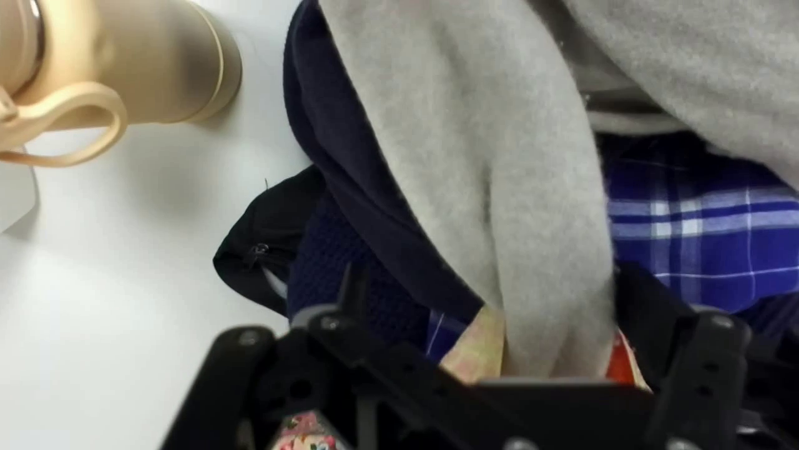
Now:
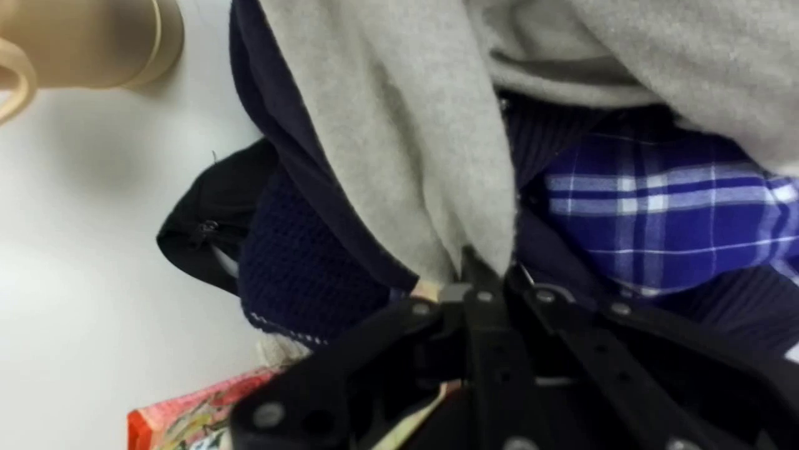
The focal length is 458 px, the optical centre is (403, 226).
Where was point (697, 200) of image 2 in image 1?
[732, 224]
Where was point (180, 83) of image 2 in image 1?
[237, 117]
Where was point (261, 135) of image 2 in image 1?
[310, 163]
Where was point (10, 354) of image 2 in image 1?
[78, 365]
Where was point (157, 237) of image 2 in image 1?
[213, 259]
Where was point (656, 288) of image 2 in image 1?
hidden
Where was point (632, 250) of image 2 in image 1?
[668, 273]
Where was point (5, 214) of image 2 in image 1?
[81, 236]
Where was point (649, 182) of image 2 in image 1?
[682, 207]
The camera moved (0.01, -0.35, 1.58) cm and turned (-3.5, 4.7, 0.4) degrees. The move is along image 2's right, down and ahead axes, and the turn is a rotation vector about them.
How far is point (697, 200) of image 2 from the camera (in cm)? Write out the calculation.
In image 1: (732, 224)
Lens distortion: small
With the camera's turn undone = (732, 224) rotated by (3.5, -4.7, -0.4) degrees = (679, 195)
Shift in x = 679 - 697 = -18 px
Pixels from centre = 679 - 403 = 276 px
Depth = (focal length · move right - pixels from centre · move ahead) / shift = (458 · 0.01 - 276 · 1.58) / (-18) = (4.58 - 436.08) / (-18) = -431.5 / (-18) = 24.0 cm
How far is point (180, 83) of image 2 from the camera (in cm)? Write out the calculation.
In image 1: (237, 117)
Lens distortion: small
With the camera's turn undone = (237, 117) rotated by (3.5, -4.7, -0.4) degrees = (189, 84)
Shift in x = 189 - 180 = 9 px, too small to triangulate
Depth by eye ≈ 36.0 cm
